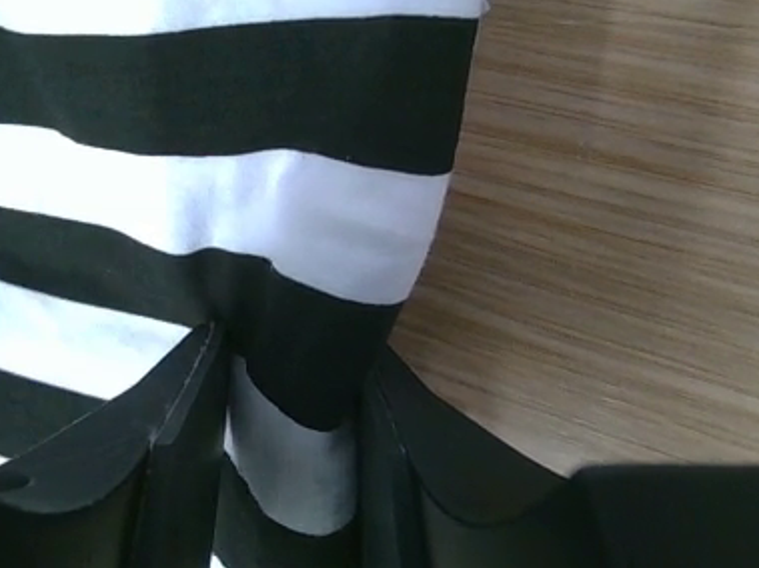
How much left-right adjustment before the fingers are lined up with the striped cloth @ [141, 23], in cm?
left: 2.2
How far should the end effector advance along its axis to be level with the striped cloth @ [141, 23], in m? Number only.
0.023
